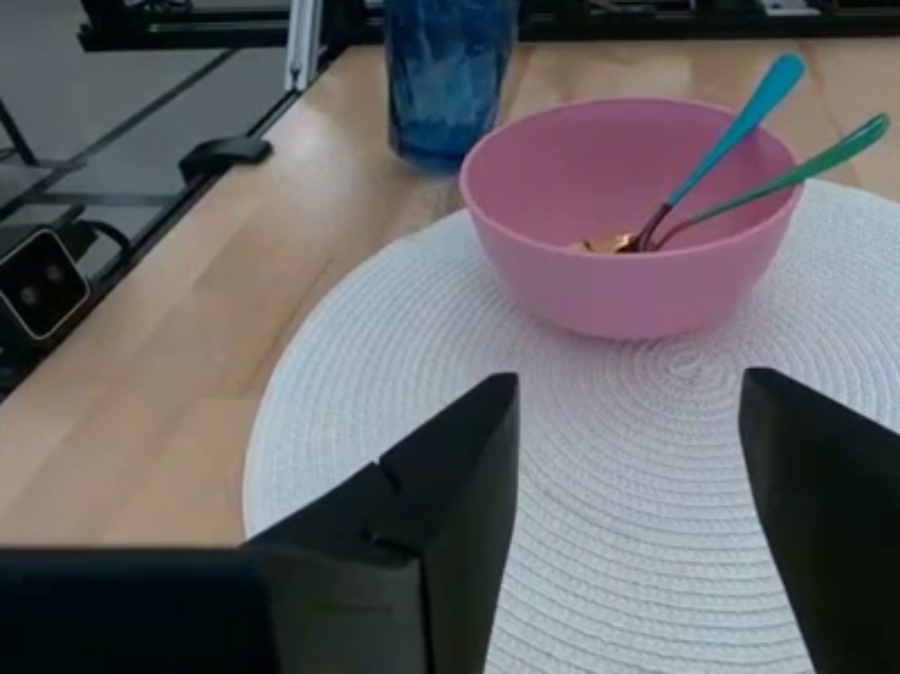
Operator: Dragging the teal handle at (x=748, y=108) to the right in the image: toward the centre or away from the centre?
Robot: Away from the centre
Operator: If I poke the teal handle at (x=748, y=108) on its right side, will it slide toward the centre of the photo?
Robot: Yes
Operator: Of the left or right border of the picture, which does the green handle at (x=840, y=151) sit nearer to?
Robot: Right
